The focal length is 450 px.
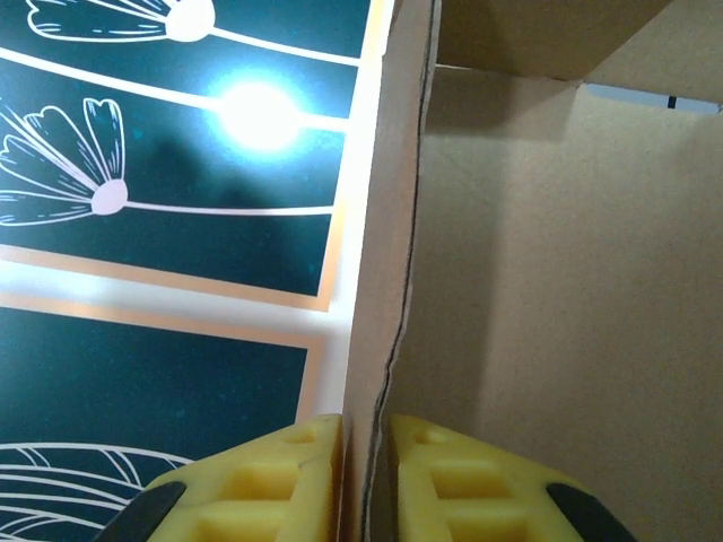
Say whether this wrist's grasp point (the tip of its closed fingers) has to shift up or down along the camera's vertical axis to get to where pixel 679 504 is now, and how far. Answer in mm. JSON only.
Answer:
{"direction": "down", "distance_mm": 55}

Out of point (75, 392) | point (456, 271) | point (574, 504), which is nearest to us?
point (574, 504)

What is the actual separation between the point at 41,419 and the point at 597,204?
0.37 meters

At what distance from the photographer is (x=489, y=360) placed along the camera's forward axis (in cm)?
16.3

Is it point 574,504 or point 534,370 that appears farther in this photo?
point 534,370

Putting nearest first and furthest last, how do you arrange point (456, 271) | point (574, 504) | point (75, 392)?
point (574, 504) → point (456, 271) → point (75, 392)

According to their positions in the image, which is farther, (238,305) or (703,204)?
(238,305)

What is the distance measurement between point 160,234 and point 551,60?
0.931 ft

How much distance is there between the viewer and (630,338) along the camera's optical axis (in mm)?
175

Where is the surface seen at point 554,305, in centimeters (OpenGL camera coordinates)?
(7.4, -1.2, -17.0)

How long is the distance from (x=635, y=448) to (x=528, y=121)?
133 millimetres

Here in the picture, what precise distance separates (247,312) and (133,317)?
83 millimetres

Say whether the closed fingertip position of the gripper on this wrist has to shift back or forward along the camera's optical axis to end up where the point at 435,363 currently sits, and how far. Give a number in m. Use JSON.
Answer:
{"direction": "forward", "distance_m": 0.064}

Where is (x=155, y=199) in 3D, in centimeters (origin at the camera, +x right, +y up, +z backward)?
(-15.3, 5.6, -33.3)

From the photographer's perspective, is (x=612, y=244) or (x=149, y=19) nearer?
(x=612, y=244)

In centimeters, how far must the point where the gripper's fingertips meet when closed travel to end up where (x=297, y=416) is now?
28.7

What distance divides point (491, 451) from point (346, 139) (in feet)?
1.09

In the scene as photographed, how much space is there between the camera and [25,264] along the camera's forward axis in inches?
12.23

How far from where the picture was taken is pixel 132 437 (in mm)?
331

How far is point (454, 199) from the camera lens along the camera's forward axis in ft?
0.55

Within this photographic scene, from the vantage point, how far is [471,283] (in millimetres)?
165

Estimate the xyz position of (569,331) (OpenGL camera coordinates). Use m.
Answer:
(0.080, -0.022, -0.169)

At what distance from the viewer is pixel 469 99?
16.7 centimetres

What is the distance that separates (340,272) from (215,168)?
12.8 centimetres

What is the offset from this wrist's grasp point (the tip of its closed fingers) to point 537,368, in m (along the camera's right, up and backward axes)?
(0.065, -0.001, -0.072)

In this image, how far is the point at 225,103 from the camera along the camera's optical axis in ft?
1.13

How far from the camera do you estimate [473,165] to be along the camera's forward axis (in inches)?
6.61
